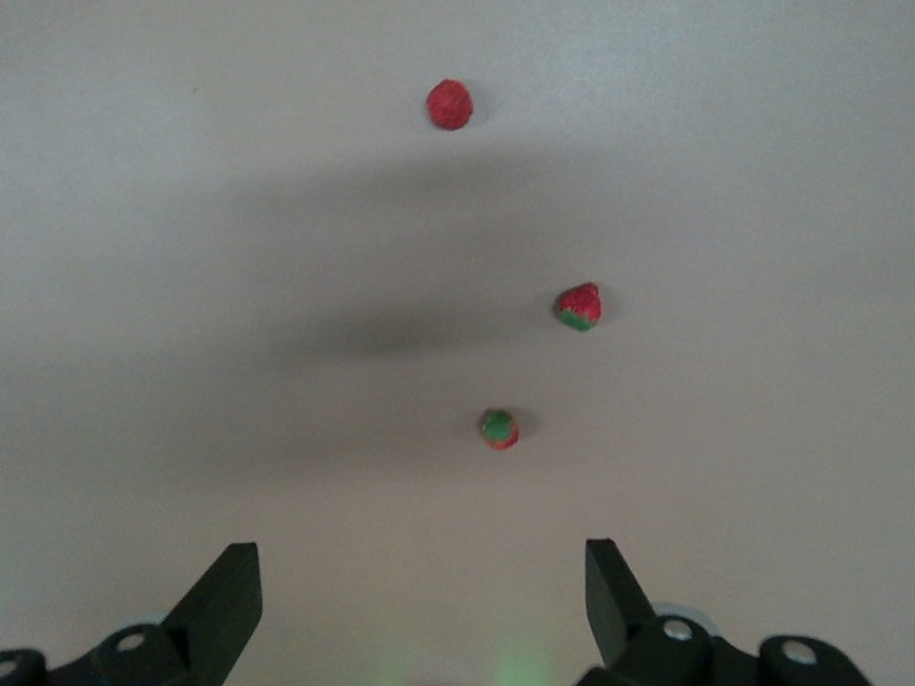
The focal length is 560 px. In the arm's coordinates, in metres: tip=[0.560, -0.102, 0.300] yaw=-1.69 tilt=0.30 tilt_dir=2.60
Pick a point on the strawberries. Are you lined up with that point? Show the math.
Strawberries: at (498, 428)
Where the gripper would land: (491, 276)
Error right in the image ≈ 0.010 m
Error up in the image ≈ -0.132 m
Image right, in the arm's axes = (cos(yaw), sin(yaw)) = (cos(-1.69), sin(-1.69)) = (-0.119, -0.993)
Image up, in the arm's axes = (-sin(yaw), cos(yaw)) = (0.993, -0.119)
Move = error right × image right + error up × image up = 0.010 × (-0.119, -0.993) + (-0.132) × (0.993, -0.119) = (-0.132, 0.006) m
Goal = tip + move = (0.560, -0.102) + (-0.132, 0.006) = (0.428, -0.096) m
Distance to move = √((-0.132)² + 0.006²) = 0.132 m
Lined up (within 0.02 m)? 0.132 ≥ 0.02, so no
